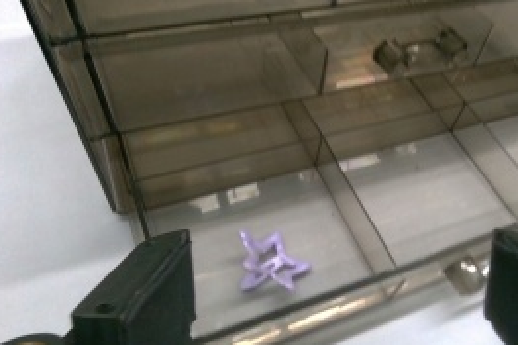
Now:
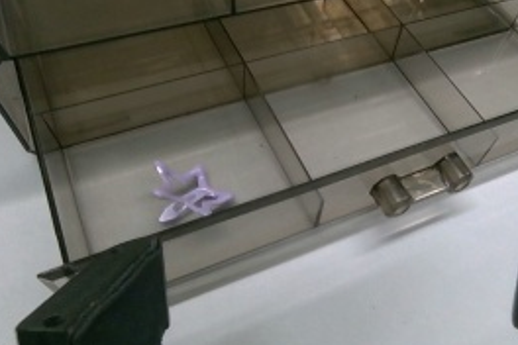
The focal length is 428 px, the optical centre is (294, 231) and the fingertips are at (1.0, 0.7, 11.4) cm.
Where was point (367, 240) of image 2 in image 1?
[438, 313]
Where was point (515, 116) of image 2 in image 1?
out of view
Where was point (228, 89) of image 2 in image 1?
[300, 157]
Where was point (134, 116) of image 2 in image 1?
[213, 180]
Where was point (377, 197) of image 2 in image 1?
[451, 275]
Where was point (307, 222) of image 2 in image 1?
[382, 297]
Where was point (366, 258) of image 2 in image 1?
[437, 332]
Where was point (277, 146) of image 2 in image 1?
[348, 214]
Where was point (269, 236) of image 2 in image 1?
[348, 309]
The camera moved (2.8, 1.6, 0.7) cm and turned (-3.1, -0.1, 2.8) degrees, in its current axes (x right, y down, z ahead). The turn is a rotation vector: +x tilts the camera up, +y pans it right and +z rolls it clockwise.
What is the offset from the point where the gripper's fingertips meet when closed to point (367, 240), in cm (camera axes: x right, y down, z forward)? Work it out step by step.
Same point in image 1: (438, 313)
Lens distortion: small
With the camera's turn undone = (438, 313) rotated by (3.1, 0.1, -2.8) degrees = (441, 282)
Disparity in x = 441 - 367 = 74 px
Pixels from centre = 441 - 294 = 147 px
Depth = (focal length * move right - pixels from centre * move ahead) / disparity = (428 * 2.8 - 147 * 0.7) / 74 = (1198.4 - 102.9) / 74 = 1095.5 / 74 = 14.8 cm
Right of the camera = (x - centre x) * depth / focal length = (367 - 294) * 14.8 / 428 = 2.5 cm
Down from the camera = (y - centre y) * depth / focal length = (240 - 231) * 14.8 / 428 = 0.3 cm
Offset = (right, down, depth) - fingertips = (2.5, 0.3, 14.8) - (1.0, 0.7, 11.4) = (1.5, -0.4, 3.4) cm
Would the fingertips close on that exact spot? no
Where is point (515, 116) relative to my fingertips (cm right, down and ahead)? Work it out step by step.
Same point in image 1: out of view, so can't triangulate
Estimated depth ≈ 14.3 cm
Right of the camera = (x - centre x) * depth / focal length = (515 - 294) * 14.3 / 428 = 7.4 cm
Down from the camera = (y - centre y) * depth / focal length = (116 - 231) * 14.3 / 428 = -3.8 cm
Offset = (right, down, depth) - fingertips = (7.4, -3.8, 14.3) - (1.0, 0.7, 11.4) = (6.4, -4.5, 2.9) cm
Would the fingertips close on that exact spot? no
